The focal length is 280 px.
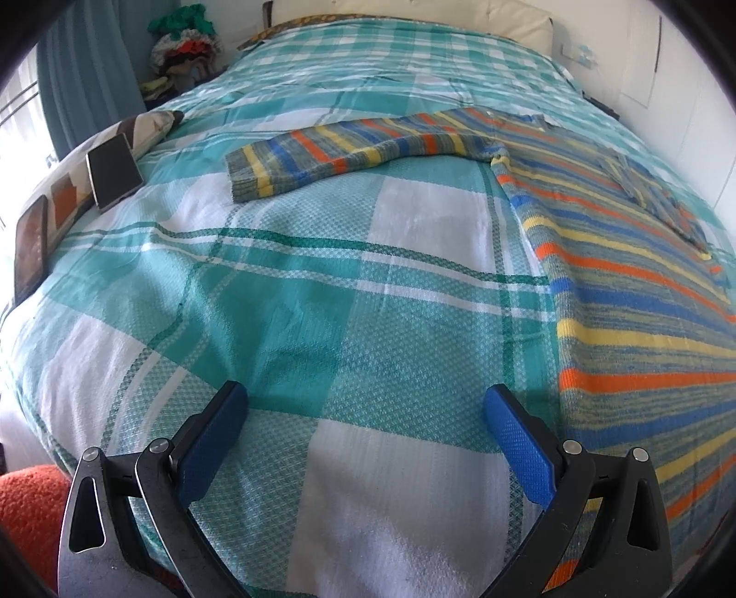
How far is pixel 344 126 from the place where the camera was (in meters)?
0.251

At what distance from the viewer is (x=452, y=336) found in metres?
0.116

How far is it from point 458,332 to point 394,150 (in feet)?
0.522

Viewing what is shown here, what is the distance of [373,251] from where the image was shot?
0.146 m

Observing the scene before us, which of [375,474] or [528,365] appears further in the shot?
[528,365]

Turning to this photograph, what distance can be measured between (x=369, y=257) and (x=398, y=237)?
22 mm

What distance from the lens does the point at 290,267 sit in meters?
0.143

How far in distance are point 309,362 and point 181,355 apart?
0.191 feet

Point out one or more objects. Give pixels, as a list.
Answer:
- tablet (30, 248)
- striped knit sweater (634, 294)
- phone (112, 169)

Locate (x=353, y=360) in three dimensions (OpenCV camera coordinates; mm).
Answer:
(-4, 21, 107)

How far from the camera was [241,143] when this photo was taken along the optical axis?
24.4cm

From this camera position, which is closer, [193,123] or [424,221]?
[424,221]

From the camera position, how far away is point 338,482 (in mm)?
78

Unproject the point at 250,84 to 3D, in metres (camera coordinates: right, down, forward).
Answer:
(-0.309, -0.594, 0.545)

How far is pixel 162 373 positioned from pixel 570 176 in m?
0.344

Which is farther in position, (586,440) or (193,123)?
(193,123)

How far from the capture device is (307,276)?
5.42 inches

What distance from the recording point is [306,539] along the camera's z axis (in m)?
0.065
